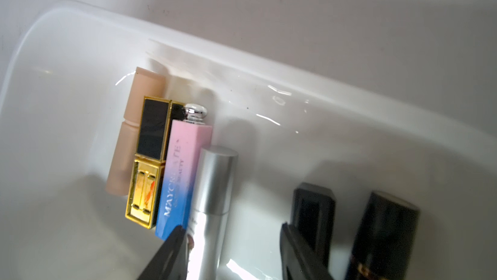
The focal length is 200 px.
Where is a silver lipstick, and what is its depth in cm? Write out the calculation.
Pixel: (218, 158)
Opposite edges: (189, 216), (226, 223)
Apparent size = sqrt((226 - 189)**2 + (223 - 216)**2) = 38 px
True size ~ 2.2 cm
Distance = focal length * true size / apparent size = 200 * 2.2 / 38 = 11.6 cm
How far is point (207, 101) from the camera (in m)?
0.142
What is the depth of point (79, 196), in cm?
17.9
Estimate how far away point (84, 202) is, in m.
0.182
